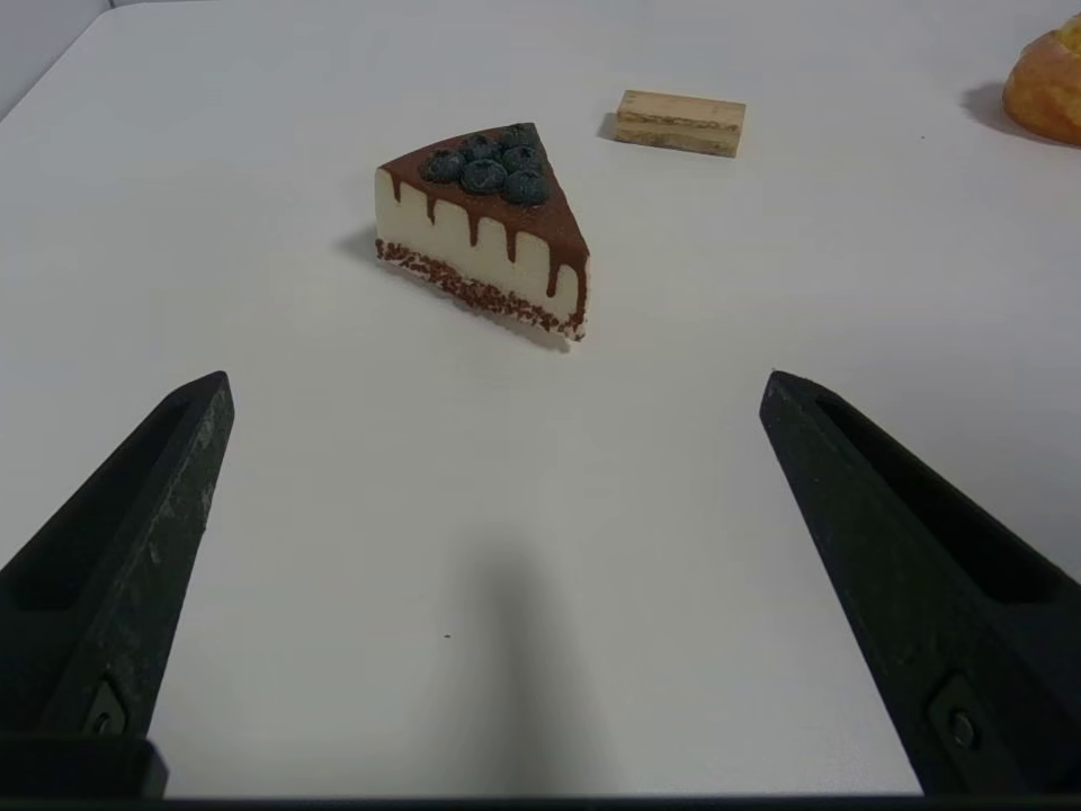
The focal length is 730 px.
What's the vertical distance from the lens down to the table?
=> It's 16.7 centimeters up.
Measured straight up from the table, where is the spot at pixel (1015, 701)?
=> Its height is 9.8 centimeters.
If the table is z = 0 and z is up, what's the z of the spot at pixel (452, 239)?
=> Its height is 2.4 centimeters.
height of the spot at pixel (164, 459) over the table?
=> Its height is 9.4 centimeters.
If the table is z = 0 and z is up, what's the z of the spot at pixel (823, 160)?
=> Its height is 0.0 centimeters.
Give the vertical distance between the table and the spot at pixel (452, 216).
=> Its height is 3.3 centimeters.
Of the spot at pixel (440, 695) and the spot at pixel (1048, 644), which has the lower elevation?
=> The spot at pixel (440, 695) is lower.
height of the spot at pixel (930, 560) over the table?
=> Its height is 9.7 centimeters.
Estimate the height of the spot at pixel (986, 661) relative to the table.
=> Its height is 9.7 centimeters.
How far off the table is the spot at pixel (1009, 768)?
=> Its height is 9.2 centimeters.
